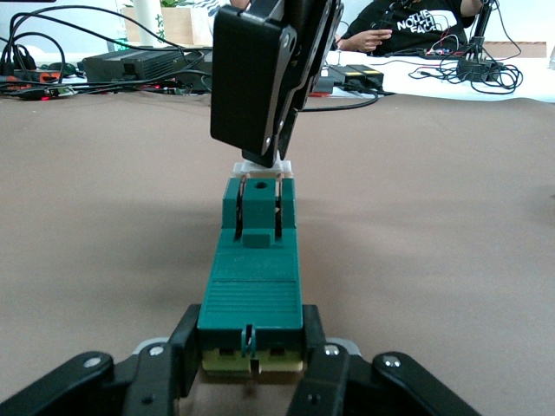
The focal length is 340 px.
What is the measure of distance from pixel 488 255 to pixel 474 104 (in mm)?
441

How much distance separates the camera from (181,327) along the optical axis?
0.14 m

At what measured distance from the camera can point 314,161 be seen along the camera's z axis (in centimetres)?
35.0

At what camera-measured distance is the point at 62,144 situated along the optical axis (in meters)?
0.39

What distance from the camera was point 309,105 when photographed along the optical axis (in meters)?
0.54

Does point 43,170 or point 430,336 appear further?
point 43,170

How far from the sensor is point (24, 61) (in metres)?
0.67

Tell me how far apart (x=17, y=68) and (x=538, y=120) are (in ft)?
3.04

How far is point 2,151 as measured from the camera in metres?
0.37

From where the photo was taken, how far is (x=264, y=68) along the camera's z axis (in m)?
0.15

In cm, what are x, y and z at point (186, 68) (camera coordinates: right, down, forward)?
(-17.3, -26.4, 61.4)

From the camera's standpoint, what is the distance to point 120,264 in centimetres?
21.1

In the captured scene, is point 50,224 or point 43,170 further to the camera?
point 43,170

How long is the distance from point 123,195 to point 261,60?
19.3cm

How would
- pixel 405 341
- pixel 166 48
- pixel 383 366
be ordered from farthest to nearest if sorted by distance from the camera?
pixel 166 48
pixel 405 341
pixel 383 366

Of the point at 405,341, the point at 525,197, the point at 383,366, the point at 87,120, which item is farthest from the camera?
the point at 87,120

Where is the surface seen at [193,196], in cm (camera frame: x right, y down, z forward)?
(-7.3, -1.3, 28.6)

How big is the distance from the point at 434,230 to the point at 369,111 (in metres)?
0.33

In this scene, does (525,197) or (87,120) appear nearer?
(525,197)

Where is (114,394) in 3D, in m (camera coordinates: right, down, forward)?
(-0.052, 0.057, 0.104)

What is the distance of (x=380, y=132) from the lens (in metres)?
0.43

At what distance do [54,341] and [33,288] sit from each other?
4.8 cm

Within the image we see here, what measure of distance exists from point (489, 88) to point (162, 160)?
26.86 inches
